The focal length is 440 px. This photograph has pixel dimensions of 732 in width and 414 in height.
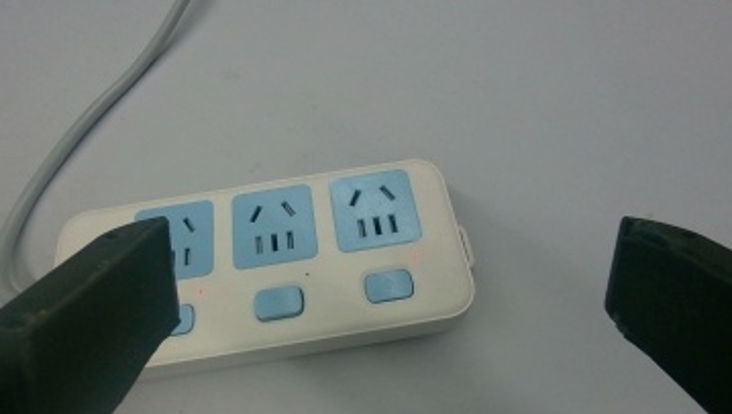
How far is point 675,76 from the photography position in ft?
0.81

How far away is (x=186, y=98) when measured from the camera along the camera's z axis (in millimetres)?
252

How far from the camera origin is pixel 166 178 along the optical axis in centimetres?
22.8

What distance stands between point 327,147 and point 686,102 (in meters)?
0.19

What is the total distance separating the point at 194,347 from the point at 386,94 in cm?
16.2

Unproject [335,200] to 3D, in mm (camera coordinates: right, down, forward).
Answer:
(-13, -3, 186)

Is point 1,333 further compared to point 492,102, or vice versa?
point 492,102

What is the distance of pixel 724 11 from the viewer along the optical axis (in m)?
0.27

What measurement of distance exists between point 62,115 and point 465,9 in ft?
0.82

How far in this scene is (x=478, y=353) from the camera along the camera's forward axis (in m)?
0.18

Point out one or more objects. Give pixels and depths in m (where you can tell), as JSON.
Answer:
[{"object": "power strip", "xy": [327, 255], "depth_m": 0.175}, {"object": "cord", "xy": [111, 90]}]

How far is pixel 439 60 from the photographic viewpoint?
259 mm

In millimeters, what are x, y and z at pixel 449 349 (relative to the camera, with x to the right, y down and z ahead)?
(35, 59, 186)

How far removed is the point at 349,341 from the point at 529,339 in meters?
0.07

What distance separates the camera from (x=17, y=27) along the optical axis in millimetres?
287

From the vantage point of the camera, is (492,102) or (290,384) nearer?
(290,384)

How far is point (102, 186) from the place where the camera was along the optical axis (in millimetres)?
226

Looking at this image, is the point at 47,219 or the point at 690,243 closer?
the point at 690,243
